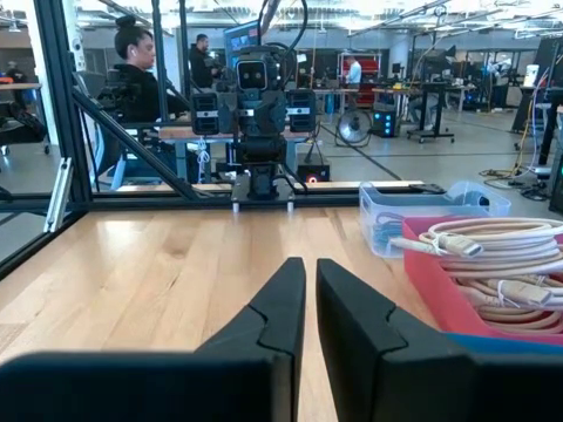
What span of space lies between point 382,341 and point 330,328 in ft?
0.09

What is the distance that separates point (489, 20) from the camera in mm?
4813

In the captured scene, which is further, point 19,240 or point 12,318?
point 19,240

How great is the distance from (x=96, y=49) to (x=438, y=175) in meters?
3.94

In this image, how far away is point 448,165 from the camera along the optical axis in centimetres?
441.3

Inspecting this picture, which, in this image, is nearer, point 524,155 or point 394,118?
point 524,155

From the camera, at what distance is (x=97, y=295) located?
459 mm

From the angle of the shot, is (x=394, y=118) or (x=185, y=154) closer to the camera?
(x=185, y=154)

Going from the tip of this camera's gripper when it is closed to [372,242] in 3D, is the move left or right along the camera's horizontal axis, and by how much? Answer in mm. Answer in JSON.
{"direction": "right", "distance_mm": 127}

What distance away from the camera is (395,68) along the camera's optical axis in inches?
206.27

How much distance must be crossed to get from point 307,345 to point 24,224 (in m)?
0.62

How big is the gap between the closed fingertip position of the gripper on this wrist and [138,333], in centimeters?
33.9

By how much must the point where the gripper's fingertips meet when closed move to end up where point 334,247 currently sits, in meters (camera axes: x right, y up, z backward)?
(0.073, -0.039, -0.481)

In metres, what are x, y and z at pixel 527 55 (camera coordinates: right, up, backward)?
(3.237, 2.047, -4.995)

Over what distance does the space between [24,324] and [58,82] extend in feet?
1.50

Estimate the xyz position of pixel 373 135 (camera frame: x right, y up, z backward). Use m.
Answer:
(1.409, 1.159, -5.837)

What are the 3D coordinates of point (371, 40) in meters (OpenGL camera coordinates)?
(1.220, 2.319, -5.157)

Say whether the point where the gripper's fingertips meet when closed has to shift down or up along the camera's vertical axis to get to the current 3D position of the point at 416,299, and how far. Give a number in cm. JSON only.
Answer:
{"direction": "down", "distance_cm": 8.5}

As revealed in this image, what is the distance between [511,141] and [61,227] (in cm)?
600.7

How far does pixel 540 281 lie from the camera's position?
0.38 m

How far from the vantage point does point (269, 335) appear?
0.207ft

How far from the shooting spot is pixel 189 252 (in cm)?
57.3

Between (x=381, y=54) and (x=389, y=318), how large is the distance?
5726 millimetres

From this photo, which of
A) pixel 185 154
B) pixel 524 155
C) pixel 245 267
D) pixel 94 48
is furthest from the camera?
pixel 524 155

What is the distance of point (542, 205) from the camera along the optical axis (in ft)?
11.11

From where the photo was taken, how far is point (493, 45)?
504.1 centimetres

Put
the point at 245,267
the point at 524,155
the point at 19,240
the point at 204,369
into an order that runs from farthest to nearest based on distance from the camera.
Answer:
1. the point at 524,155
2. the point at 19,240
3. the point at 245,267
4. the point at 204,369
